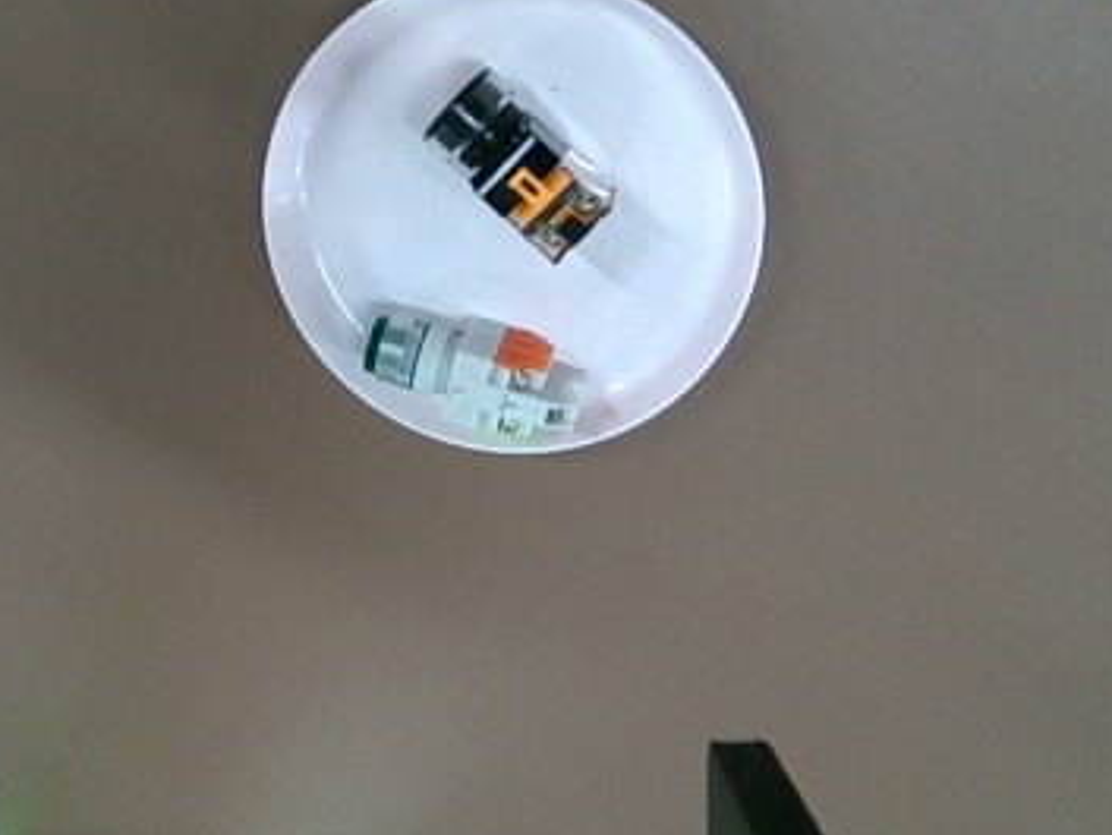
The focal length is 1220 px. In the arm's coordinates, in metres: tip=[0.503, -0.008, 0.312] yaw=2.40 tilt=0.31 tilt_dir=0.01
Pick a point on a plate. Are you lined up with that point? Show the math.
Plate: pixel (376, 225)
Spot straight below the gripper: (575, 237)
Gap right in the picture ~ -0.080 m
Gap up in the picture ~ -0.007 m
Picture right, in the arm's axes = (cos(yaw), sin(yaw)) = (cos(2.40), sin(2.40)) = (-0.737, 0.675)
Picture up, in the arm's axes = (-sin(yaw), cos(yaw)) = (-0.675, -0.737)
Move = gap right * picture right + gap up * picture up = -0.080 * (-0.737, 0.675) + (-0.007) * (-0.675, -0.737) = (0.064, -0.049) m
Goal = tip + move = (0.503, -0.008) + (0.064, -0.049) = (0.567, -0.057) m
Length of the move = sqrt(0.064**2 + (-0.049)**2) = 0.081 m
Lined up (within 0.02 m)? 0.081 >= 0.02, so no
